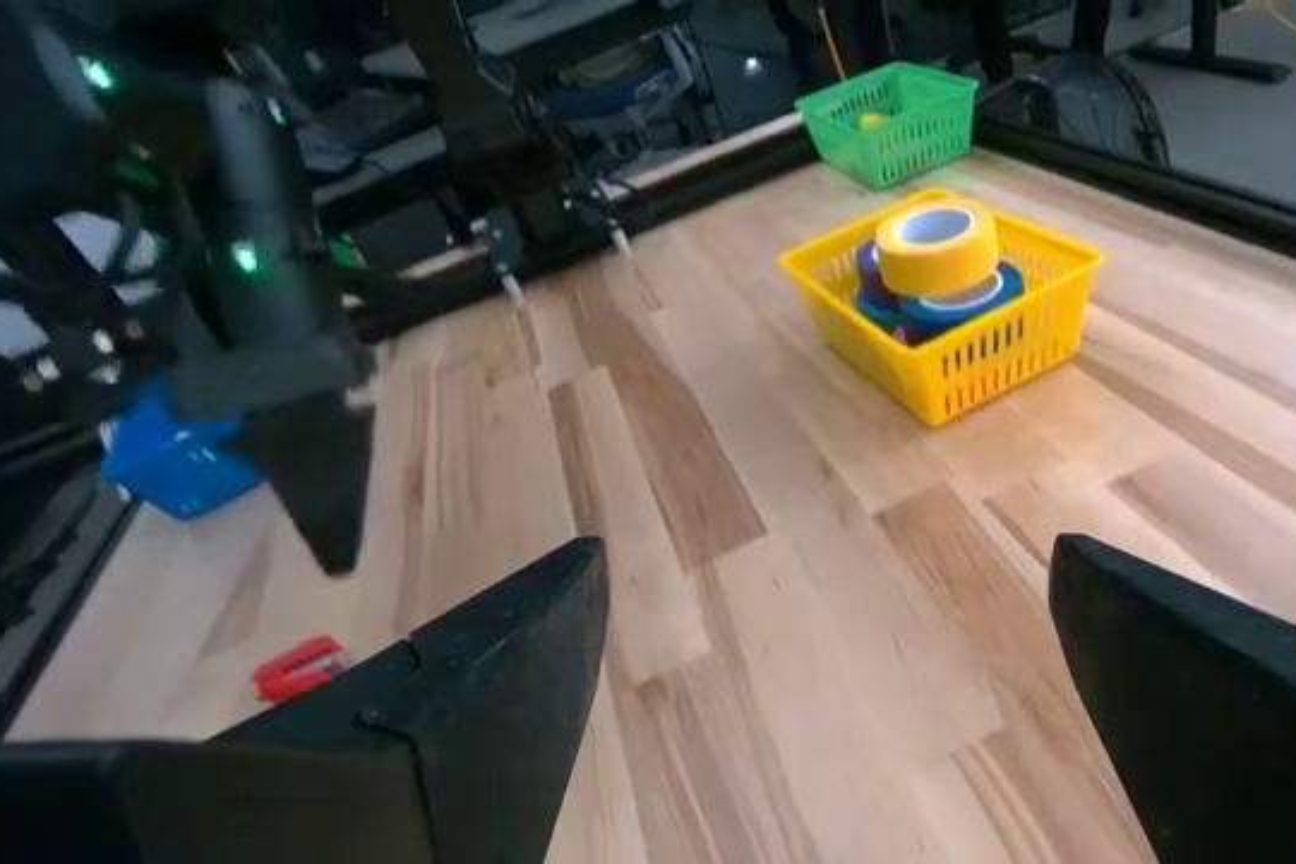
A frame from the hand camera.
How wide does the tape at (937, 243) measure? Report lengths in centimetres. About 5.7 cm across.
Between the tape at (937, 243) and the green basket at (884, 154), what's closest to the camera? Closer: the tape
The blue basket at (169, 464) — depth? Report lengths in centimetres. That's 51.9 cm.
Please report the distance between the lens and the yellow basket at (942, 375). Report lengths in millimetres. Depth: 363 mm.
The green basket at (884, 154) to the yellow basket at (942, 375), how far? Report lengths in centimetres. Around 33.6 cm.
